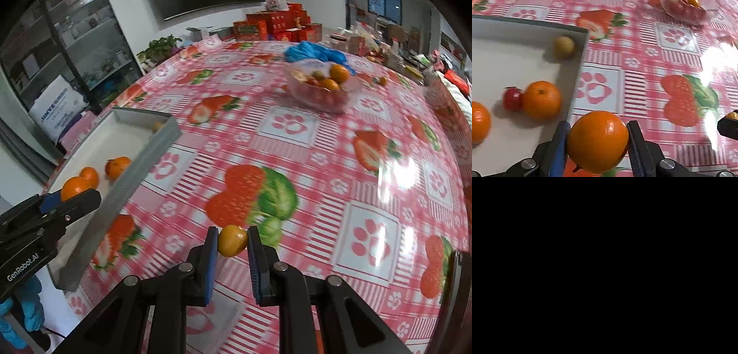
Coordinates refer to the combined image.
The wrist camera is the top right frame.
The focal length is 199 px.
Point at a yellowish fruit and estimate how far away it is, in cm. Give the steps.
Position in the image: (564, 47)
Edges: (564, 59), (565, 36)
Size in the image = sqrt((565 - 564)**2 + (59 - 36)**2) = 23 px
Actual size ~ 2.8 cm
Distance = focal length * actual size / size in the image = 199 * 2.8 / 23 = 24.2 cm
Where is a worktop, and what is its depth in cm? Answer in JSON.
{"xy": [661, 55], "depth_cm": 27.2}
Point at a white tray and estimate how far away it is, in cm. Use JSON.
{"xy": [519, 24], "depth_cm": 24.0}
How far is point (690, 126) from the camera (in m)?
0.201
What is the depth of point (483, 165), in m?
0.148
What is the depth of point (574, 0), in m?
0.344
